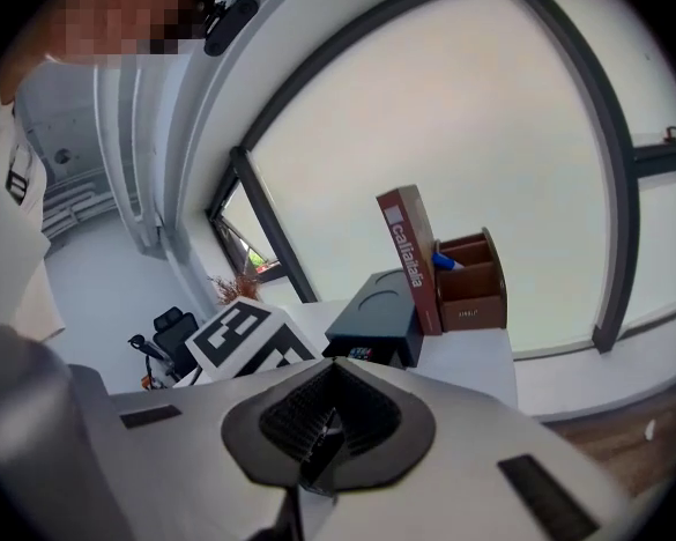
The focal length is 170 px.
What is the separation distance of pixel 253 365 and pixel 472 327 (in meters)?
0.295

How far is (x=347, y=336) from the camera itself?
268 mm

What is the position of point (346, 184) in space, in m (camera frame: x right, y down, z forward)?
(0.038, -0.399, 0.763)

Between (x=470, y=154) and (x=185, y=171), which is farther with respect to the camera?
(x=185, y=171)

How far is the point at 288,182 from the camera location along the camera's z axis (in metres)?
0.924

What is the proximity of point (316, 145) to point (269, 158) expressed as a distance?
0.358 meters

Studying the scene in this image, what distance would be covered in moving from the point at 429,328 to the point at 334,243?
751 mm

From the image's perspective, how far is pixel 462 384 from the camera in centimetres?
16.5

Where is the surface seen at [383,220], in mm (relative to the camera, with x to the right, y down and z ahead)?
(202, -225, 754)

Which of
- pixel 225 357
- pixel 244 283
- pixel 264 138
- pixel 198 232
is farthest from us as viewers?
pixel 198 232

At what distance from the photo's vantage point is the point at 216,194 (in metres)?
1.304

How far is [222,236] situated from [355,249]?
1444 mm

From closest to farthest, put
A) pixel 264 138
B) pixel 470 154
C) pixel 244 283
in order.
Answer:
pixel 470 154 → pixel 244 283 → pixel 264 138

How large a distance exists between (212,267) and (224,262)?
0.457 feet

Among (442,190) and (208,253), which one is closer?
(442,190)

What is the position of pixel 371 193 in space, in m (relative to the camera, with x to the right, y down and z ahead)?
(0.147, -0.337, 0.724)

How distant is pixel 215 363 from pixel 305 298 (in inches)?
42.27

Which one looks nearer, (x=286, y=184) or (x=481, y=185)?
(x=481, y=185)

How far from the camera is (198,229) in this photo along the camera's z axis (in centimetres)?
142.4

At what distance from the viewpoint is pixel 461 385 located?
164mm

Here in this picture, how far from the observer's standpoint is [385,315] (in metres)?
0.272

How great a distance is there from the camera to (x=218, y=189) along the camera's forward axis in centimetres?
124.8

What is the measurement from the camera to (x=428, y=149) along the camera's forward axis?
529mm
